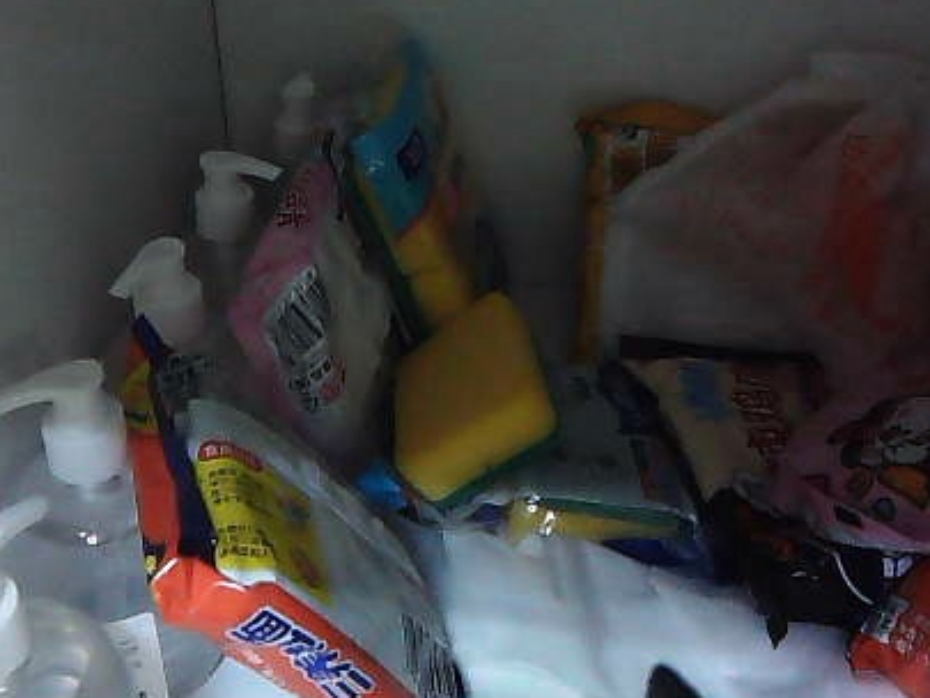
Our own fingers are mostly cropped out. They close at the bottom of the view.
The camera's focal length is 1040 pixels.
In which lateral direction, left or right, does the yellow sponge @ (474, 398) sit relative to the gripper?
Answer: right
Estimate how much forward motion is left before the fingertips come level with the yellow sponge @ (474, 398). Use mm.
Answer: 310
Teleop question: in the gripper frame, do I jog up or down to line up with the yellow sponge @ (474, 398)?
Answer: down
